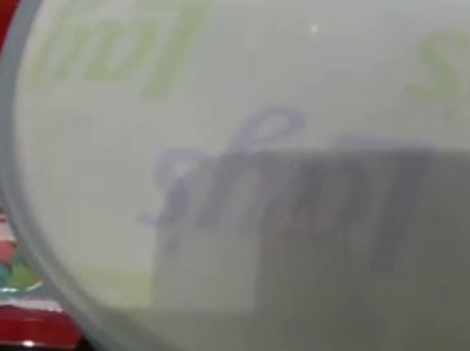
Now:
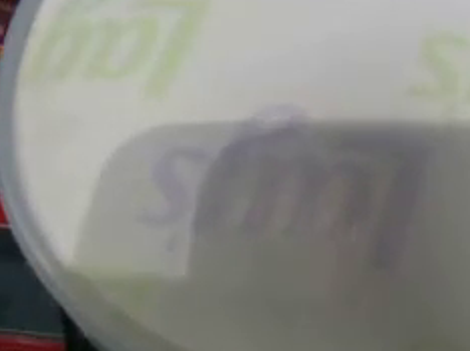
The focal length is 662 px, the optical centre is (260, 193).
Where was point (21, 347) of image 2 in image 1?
out of view
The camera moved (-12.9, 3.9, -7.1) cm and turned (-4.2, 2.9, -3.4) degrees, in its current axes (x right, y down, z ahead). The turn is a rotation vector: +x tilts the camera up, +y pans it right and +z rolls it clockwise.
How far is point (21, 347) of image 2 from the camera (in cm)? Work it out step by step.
In image 1: out of view, so can't triangulate
Estimated depth ≈ 105.3 cm
